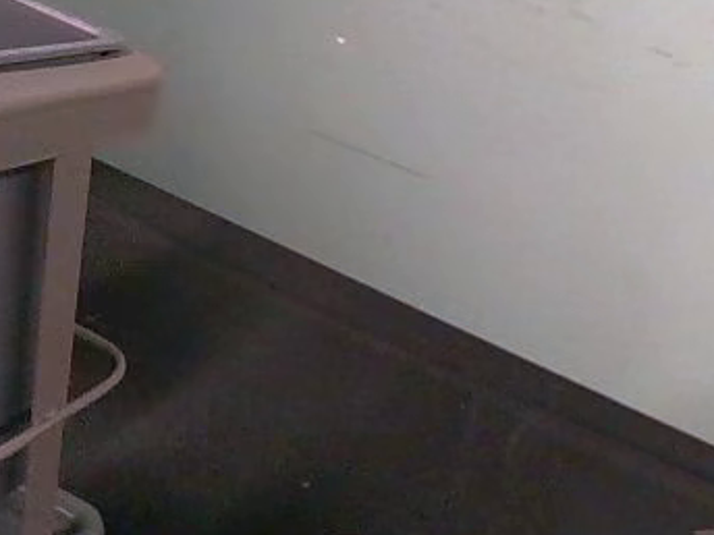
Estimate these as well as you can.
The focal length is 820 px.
far object the surface at <476, 258> vs the surface at <86, 473> ... The surface at <476, 258>
farthest of the surface at <710, 123> and the surface at <395, 419> ... The surface at <710, 123>
camera-to-surface at <692, 61> distance ... 0.601 meters
point-to-point distance the surface at <692, 61>–the surface at <86, 473> ... 0.519 meters
